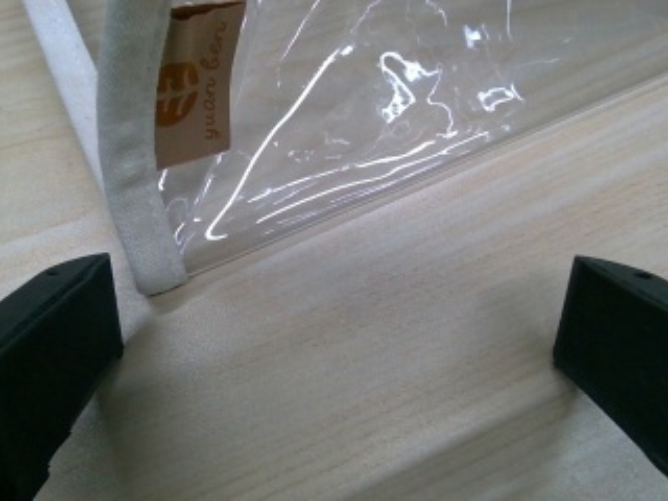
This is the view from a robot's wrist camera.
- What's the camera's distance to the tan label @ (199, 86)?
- 8.5 cm from the camera.
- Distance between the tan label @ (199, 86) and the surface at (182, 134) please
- About 1.0 cm.
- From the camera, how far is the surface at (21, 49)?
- Estimated at 13.4 cm.
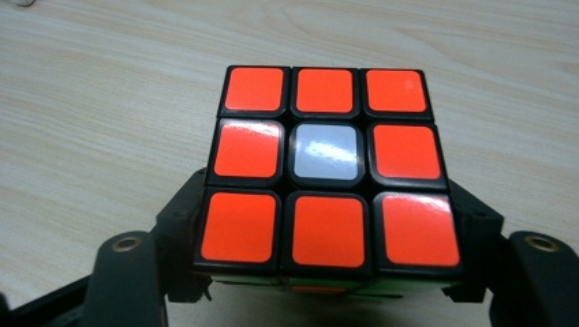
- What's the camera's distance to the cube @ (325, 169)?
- 6.9 cm from the camera.
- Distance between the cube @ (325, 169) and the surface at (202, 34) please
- About 14.4 cm.
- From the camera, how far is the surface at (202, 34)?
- Estimated at 17.5 cm.
